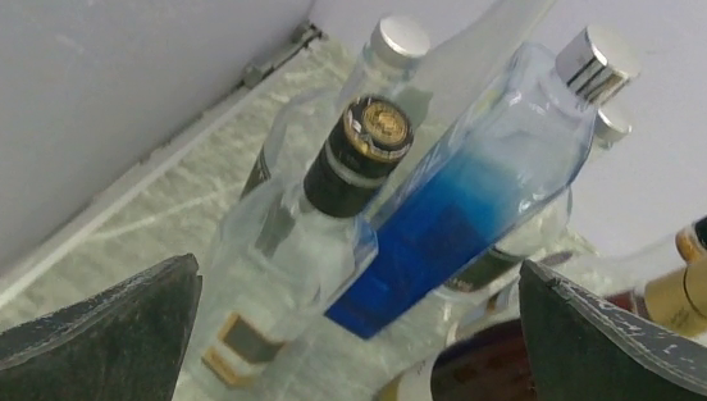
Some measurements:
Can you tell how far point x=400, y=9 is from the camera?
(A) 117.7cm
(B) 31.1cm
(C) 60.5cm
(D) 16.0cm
C
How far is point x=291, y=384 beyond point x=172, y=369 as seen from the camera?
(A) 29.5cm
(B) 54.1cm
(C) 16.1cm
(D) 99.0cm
A
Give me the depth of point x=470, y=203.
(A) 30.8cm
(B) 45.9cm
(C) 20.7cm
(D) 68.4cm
A
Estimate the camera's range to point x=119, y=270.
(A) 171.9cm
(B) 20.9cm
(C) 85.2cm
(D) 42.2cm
D
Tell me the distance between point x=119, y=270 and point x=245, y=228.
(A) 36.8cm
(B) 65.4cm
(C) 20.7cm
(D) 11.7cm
C
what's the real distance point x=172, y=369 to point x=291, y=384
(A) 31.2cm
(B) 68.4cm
A
